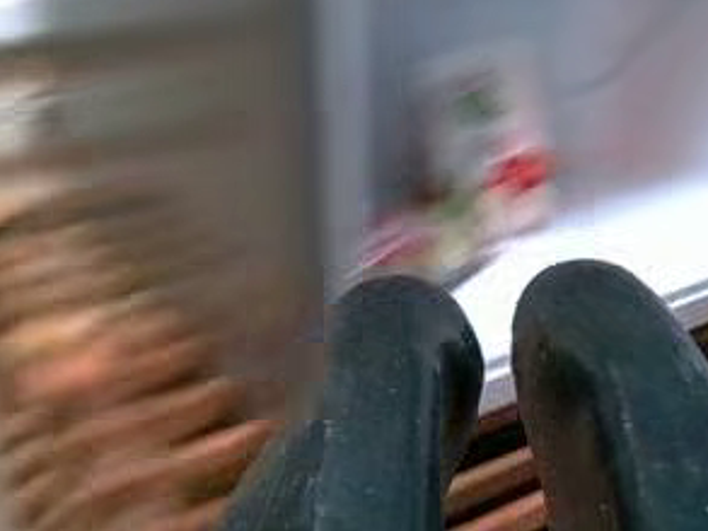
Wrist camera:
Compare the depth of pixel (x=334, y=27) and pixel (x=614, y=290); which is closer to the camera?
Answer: pixel (x=614, y=290)
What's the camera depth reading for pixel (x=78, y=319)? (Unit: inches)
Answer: around 23.9 inches
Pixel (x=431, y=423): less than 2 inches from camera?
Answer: no
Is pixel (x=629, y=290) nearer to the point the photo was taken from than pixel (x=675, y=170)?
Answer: yes
